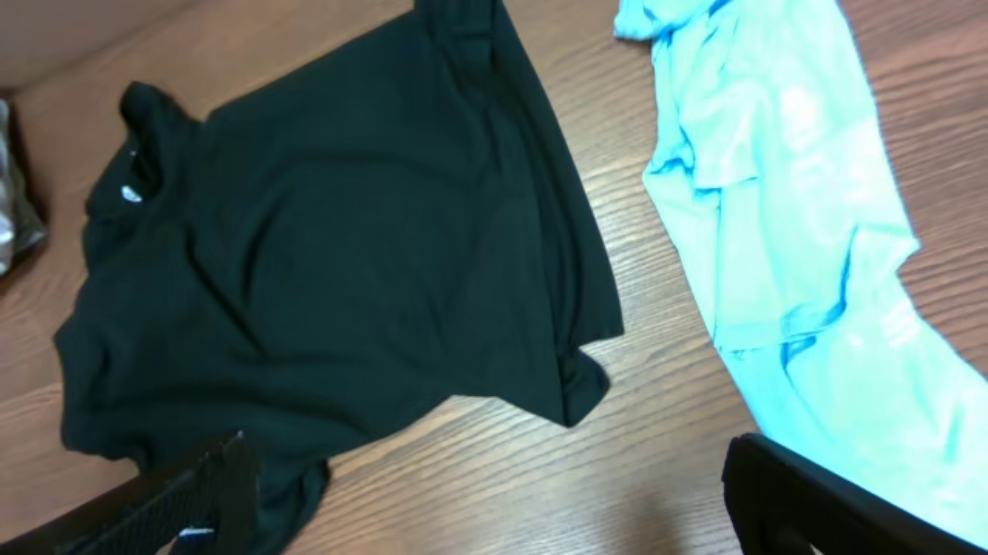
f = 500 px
Q1. How much farther forward along the gripper's pointing direction is the light blue fabric garment near (769, 184) than the fingertips?
A1. 32.1 centimetres

Q2. left/right distance from the fingertips to the black cloth near (348, 264)
A2. left by 14.2 centimetres

Q3. Find the left/right offset of the light blue fabric garment near (769, 184) relative to the tips of the gripper.
A3. right by 22.1 centimetres

